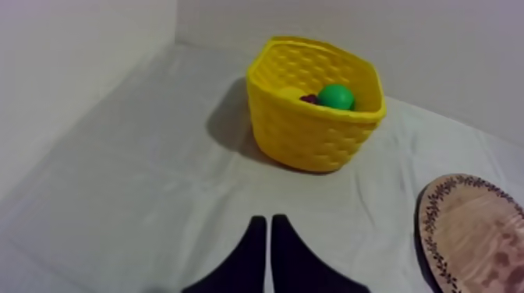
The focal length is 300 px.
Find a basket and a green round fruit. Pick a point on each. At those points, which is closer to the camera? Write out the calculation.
Basket: at (316, 132), depth: about 36.0 cm
Green round fruit: at (335, 96), depth: about 46.3 cm
Compare the depths: 36.0 < 46.3
Answer: basket
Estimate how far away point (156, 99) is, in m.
0.517
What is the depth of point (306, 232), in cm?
33.2
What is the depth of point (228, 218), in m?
0.337
